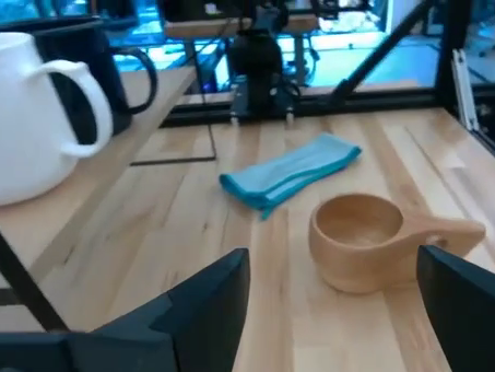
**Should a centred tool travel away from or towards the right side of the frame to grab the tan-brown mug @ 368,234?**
towards

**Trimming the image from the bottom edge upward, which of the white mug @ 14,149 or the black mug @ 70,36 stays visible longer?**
the black mug

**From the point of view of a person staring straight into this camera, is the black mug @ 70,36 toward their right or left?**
right

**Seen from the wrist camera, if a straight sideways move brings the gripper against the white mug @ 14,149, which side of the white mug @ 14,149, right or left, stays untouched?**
left

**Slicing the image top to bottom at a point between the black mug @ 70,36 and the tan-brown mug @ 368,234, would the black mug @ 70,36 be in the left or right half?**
left

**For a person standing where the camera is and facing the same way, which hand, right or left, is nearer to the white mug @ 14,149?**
left

